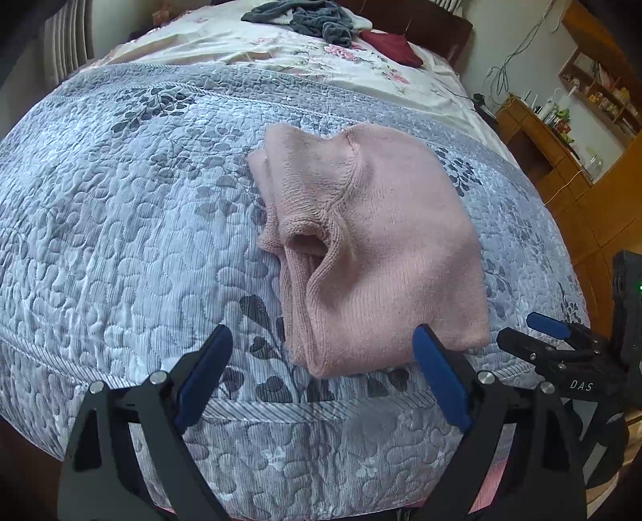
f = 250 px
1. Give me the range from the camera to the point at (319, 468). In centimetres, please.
About 15.0 centimetres.
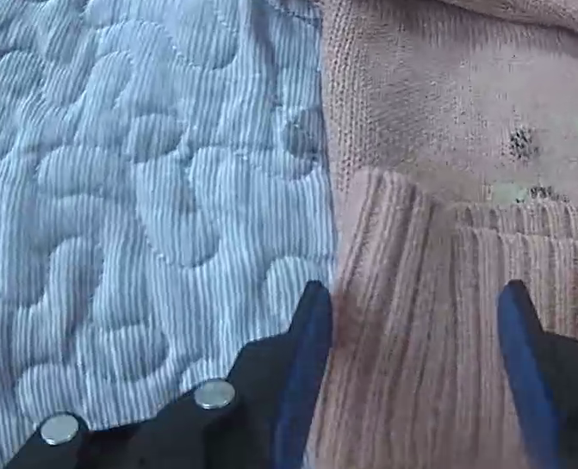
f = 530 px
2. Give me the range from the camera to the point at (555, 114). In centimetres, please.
About 17.5 centimetres.
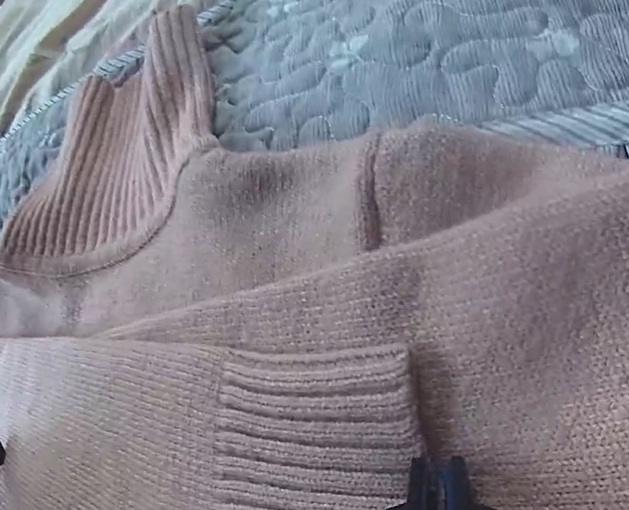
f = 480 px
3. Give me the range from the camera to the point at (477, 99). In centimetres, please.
About 16.1 centimetres.
